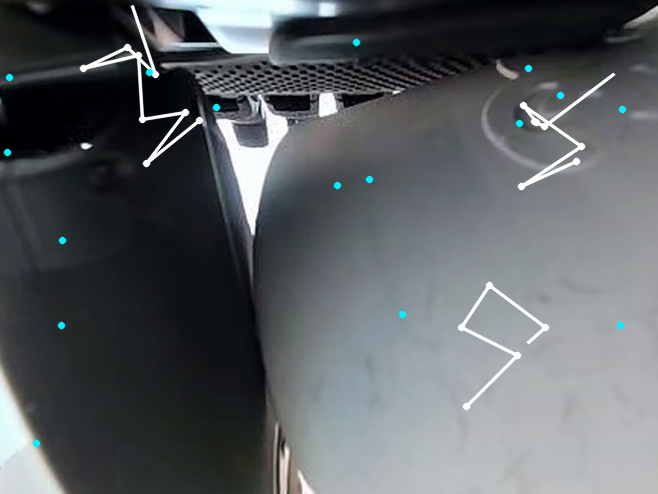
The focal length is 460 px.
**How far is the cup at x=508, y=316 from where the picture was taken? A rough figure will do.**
Depth: 57 millimetres.

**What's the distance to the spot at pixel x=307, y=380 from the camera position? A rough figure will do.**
It's 67 millimetres away.

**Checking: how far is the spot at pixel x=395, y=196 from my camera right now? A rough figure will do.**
Close to 61 millimetres.

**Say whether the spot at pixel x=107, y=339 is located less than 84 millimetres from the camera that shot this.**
Yes

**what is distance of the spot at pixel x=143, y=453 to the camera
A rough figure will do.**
The depth is 67 millimetres.

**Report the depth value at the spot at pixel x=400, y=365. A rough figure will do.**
I'd estimate 62 millimetres.

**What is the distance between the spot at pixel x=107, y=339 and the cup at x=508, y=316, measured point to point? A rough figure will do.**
Roughly 49 millimetres in a straight line.

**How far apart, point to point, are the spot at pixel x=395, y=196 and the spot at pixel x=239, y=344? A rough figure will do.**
Approximately 30 millimetres.

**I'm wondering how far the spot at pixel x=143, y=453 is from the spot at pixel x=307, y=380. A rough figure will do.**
Best guess: 25 millimetres.

